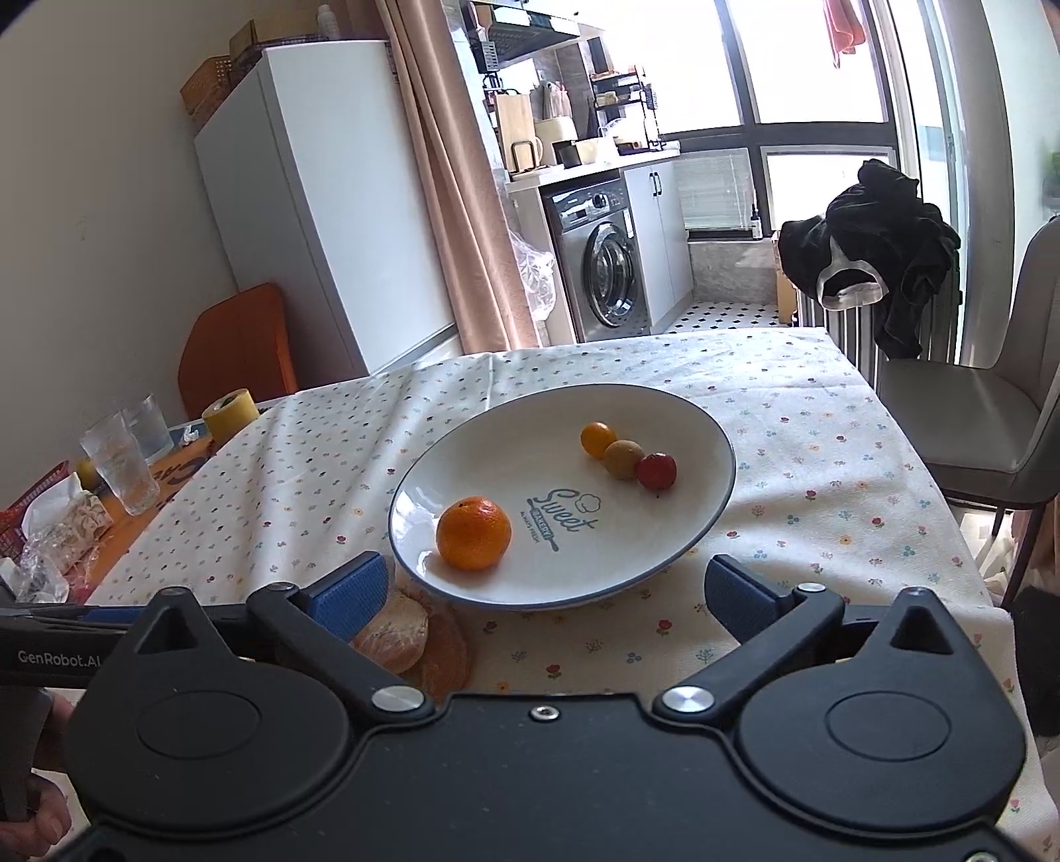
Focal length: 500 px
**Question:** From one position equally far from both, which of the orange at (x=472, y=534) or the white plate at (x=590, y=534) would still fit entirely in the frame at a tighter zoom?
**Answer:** the orange

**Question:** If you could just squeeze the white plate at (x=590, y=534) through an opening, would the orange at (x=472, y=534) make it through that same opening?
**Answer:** yes

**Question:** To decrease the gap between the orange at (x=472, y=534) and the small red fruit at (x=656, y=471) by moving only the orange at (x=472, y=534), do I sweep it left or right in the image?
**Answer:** right

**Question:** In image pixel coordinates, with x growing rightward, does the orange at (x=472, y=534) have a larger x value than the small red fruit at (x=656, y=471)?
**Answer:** no

